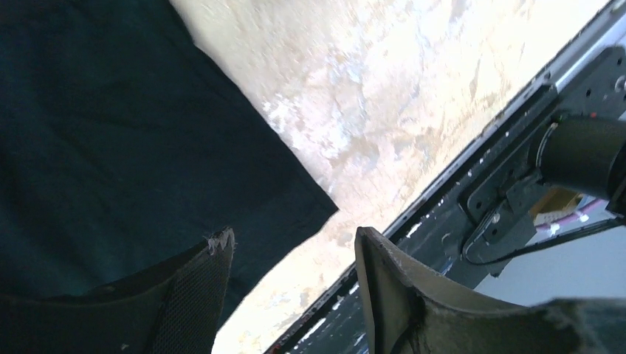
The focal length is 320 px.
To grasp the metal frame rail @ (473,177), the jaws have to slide right.
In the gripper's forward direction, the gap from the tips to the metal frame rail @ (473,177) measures 102 mm.
